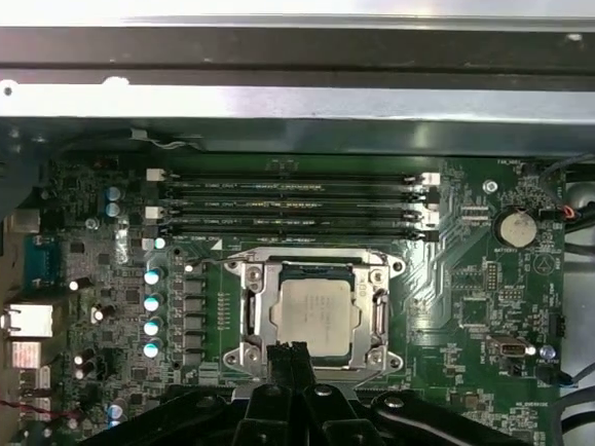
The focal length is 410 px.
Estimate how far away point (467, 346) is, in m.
0.233
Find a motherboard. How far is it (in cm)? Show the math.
Location: (176, 261)
Edge pixels: (18, 297), (560, 298)
Apparent span = √((560 - 18)² + (298 - 297)²) = 542 px
Physical span ≈ 30.2 cm
Distance from the camera = focal length × physical span / apparent span = 410 × 30.2 / 542 = 22.8 cm
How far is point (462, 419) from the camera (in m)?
0.099
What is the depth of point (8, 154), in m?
0.167
